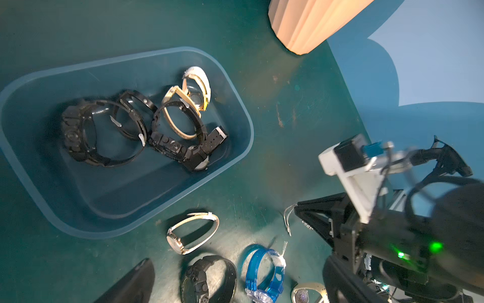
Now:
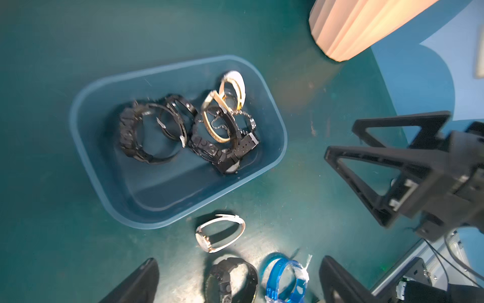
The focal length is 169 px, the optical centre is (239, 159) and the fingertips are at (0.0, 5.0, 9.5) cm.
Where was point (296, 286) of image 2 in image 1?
[275, 274]
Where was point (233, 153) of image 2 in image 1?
[199, 149]
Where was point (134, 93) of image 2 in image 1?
[79, 88]
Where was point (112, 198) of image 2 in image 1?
[60, 211]
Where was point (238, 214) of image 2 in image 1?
[211, 211]
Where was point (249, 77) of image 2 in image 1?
[211, 70]
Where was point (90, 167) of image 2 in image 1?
[24, 176]
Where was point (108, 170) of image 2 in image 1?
[54, 178]
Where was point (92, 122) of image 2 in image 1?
[24, 123]
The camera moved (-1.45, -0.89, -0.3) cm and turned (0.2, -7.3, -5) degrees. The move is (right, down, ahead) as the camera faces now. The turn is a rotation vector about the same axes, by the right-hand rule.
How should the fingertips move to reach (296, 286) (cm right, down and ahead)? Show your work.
Same point in image 1: (275, 274)
Lens distortion: small
With the camera's turn undone = (275, 274) rotated by (-0.2, 7.3, 5) degrees = (288, 282)
Disparity in x = 288 − 296 = -8 px, too small to triangulate
Estimated depth ≈ 28.1 cm
Right of the camera ≈ 9.6 cm
Down from the camera ≈ 19.7 cm
From the fingertips = (right, down, depth) − fingertips = (9.6, 19.7, 28.1) − (0.0, 5.0, 9.5) = (9.6, 14.7, 18.6) cm
Would closing now pinch that exact spot? no
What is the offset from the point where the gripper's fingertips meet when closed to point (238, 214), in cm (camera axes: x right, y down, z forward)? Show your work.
Same point in image 1: (211, 211)
Lens distortion: small, but non-square pixels can throw off triangulation
Estimated depth ≈ 27.3 cm
Right of the camera ≈ -0.2 cm
Down from the camera ≈ 8.3 cm
From the fingertips = (right, down, depth) − fingertips = (-0.2, 8.3, 27.3) − (0.0, 5.0, 9.5) = (-0.2, 3.3, 17.8) cm
Would closing now pinch that exact spot? no
